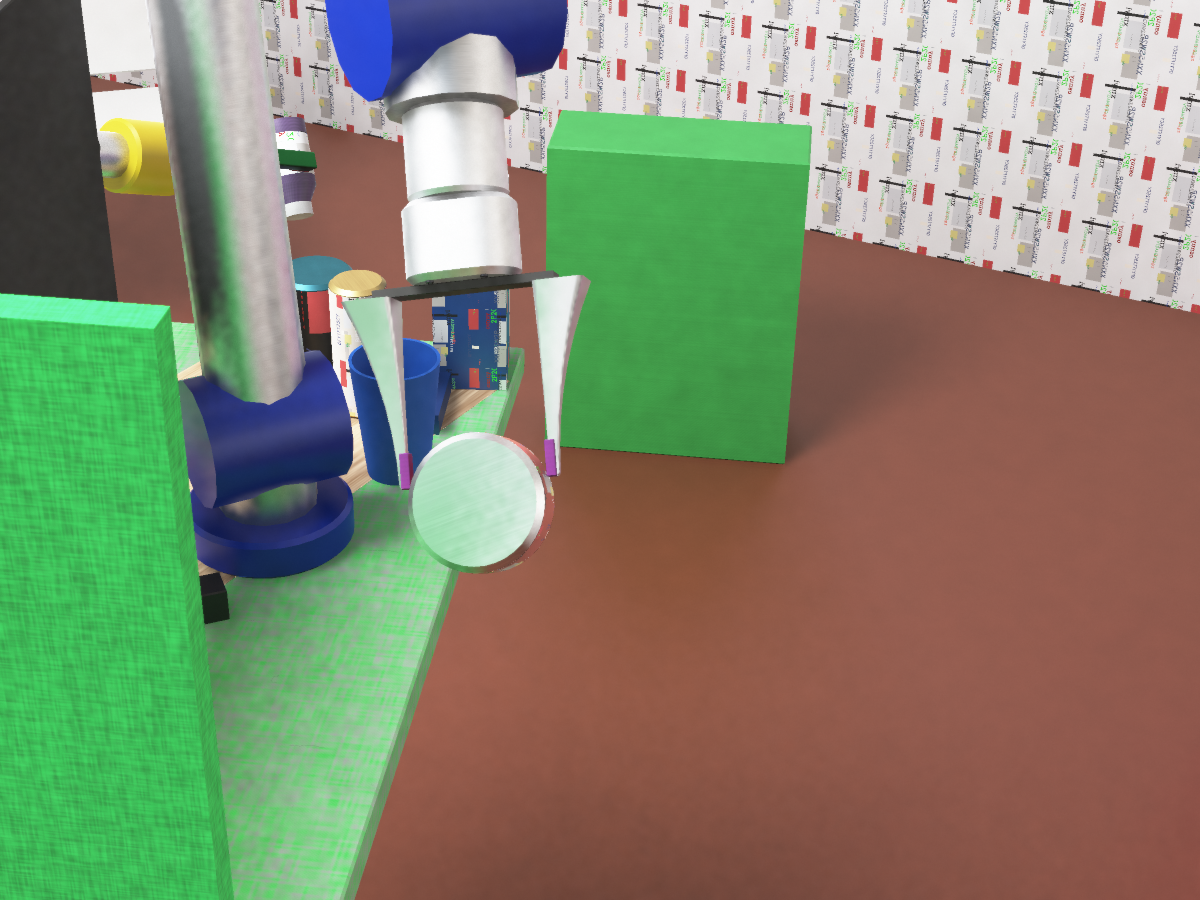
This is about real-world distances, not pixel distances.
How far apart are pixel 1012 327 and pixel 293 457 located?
2.77 metres

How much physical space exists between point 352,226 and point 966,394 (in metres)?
1.53

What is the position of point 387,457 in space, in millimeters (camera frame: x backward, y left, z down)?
(-1628, 187, 7)

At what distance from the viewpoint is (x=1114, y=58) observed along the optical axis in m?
3.91

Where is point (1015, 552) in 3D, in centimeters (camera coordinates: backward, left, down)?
(-324.9, -73.0, 18.0)

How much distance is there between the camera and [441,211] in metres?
1.11

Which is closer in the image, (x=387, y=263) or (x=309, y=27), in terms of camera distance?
(x=387, y=263)

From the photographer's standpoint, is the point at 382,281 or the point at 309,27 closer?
the point at 382,281

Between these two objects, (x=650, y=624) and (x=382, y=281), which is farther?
(x=650, y=624)

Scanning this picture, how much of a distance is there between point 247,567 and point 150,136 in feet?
1.54

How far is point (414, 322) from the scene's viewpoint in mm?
3960

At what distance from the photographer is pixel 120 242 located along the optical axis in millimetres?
4276

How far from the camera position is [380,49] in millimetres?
1104

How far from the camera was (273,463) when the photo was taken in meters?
1.48

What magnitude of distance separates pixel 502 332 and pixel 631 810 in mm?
1096

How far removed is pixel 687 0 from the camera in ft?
14.08

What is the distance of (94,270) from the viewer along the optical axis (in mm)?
1435
